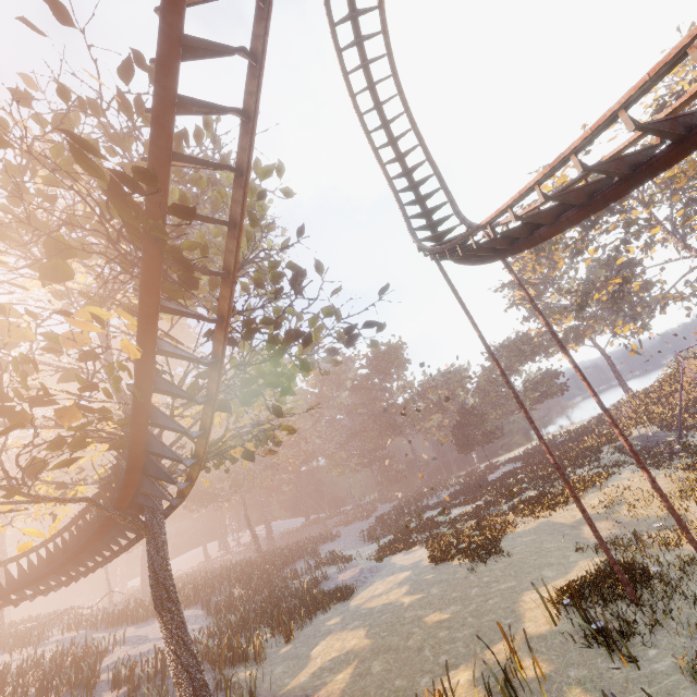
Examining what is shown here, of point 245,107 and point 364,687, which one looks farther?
point 364,687

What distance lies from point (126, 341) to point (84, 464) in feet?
122

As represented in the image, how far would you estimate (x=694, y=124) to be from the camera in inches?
223

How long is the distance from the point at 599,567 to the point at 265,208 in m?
16.6

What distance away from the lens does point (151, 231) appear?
6.04m

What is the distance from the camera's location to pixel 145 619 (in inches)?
1052

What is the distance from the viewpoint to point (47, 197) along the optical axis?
7.02m

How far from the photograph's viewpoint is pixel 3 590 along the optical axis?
15828 mm

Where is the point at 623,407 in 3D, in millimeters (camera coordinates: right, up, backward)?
(33437, -7217, -42375)

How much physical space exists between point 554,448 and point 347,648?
3819 cm

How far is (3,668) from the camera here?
64.3 feet

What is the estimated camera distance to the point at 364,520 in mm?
55188

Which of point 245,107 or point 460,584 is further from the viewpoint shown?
point 460,584

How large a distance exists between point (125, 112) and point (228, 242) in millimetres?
7350

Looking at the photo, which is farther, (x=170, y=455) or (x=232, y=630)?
(x=232, y=630)

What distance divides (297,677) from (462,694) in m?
6.89

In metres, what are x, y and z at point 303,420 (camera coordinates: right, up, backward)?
(-8.75, -14.01, -67.44)

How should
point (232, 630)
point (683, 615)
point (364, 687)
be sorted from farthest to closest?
point (232, 630)
point (364, 687)
point (683, 615)

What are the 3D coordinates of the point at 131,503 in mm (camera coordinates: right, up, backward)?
(-6429, -4592, -10312)

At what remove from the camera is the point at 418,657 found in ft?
36.3

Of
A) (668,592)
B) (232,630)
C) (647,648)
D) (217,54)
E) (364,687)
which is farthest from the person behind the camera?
(232,630)

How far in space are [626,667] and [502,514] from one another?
16.7 metres

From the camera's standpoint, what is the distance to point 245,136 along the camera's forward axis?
622 cm
